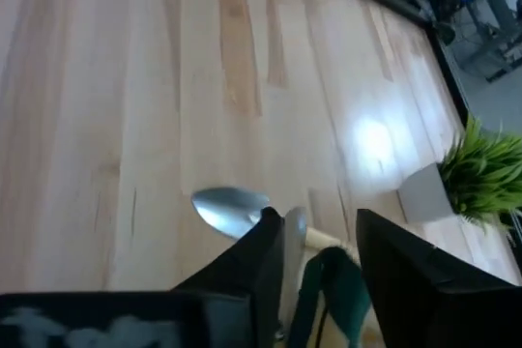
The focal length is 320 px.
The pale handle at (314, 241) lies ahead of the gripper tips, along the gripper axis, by 169 mm.
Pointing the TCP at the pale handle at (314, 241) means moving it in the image down.
